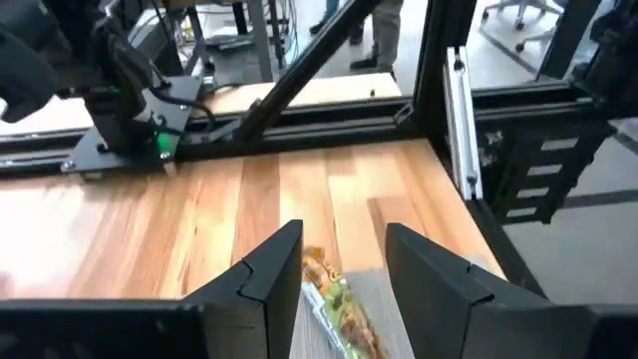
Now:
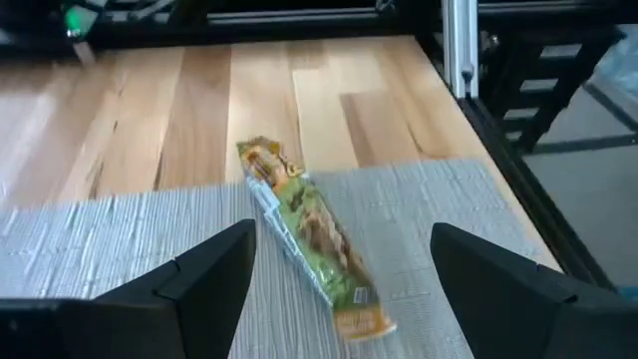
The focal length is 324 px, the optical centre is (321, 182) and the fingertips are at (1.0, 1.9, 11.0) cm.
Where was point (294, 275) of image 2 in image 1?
out of view
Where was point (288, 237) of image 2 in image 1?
[332, 332]
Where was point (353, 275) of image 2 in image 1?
out of view
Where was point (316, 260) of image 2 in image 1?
[353, 353]
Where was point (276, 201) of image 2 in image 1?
[322, 301]
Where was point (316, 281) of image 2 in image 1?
out of view
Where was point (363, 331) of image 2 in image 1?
out of view
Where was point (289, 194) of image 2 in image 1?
[332, 297]
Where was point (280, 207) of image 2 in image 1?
[325, 306]
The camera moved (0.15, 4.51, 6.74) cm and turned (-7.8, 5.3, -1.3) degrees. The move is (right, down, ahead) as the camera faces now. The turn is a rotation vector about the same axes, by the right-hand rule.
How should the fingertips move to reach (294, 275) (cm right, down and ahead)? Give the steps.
Same point in image 1: out of view, so can't triangulate
Depth ≈ 17.2 cm
Right of the camera = (x - centre x) · depth / focal length = (294 - 321) · 17.2 / 324 = -1.4 cm
Down from the camera = (y - centre y) · depth / focal length = (275 - 182) · 17.2 / 324 = 4.9 cm
From the fingertips = (right, down, depth) - fingertips = (-1.4, 4.9, 17.2) - (1.0, 1.9, 11.0) = (-2.4, 3.0, 6.2) cm
Between the fingers? no
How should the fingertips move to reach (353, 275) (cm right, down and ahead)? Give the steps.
Same point in image 1: out of view, so can't triangulate
Depth ≈ 14.4 cm
Right of the camera = (x - centre x) · depth / focal length = (353 - 321) · 14.4 / 324 = 1.4 cm
Down from the camera = (y - centre y) · depth / focal length = (275 - 182) · 14.4 / 324 = 4.1 cm
From the fingertips = (right, down, depth) - fingertips = (1.4, 4.1, 14.4) - (1.0, 1.9, 11.0) = (0.4, 2.2, 3.4) cm
Between the fingers? no
